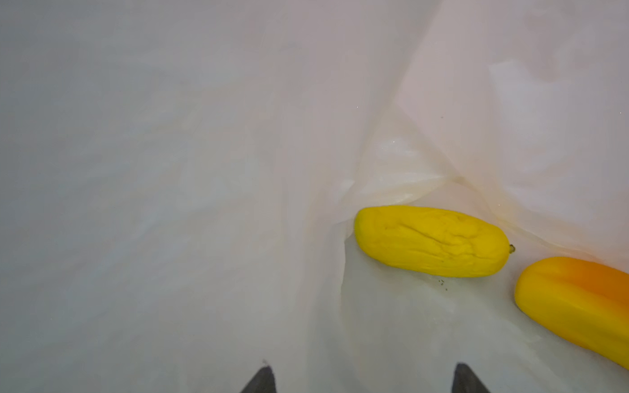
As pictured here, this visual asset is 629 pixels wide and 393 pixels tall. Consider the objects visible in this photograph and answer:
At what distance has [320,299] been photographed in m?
0.232

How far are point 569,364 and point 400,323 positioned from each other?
11.9 cm

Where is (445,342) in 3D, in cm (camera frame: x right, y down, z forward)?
(9.5, 9.8, 20.0)

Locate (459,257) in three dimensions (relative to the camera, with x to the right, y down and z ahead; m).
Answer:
(0.108, 0.042, 0.207)

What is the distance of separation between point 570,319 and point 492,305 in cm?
5.0

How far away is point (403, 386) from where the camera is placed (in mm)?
185

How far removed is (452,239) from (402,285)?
5.4cm

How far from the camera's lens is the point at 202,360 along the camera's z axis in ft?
0.699

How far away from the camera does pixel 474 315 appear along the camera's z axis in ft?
0.692

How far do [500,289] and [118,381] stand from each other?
27.7cm

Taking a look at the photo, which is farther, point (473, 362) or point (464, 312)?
point (464, 312)

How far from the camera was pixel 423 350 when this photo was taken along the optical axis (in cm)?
19.8

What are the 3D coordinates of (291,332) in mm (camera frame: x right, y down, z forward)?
(-15, 91, 218)

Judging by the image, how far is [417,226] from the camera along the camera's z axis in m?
0.219

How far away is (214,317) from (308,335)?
0.071 meters

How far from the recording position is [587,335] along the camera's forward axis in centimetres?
17.5

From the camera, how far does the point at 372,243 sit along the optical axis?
0.745 ft

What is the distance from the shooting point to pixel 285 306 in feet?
0.761

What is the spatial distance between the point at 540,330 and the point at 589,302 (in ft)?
0.132
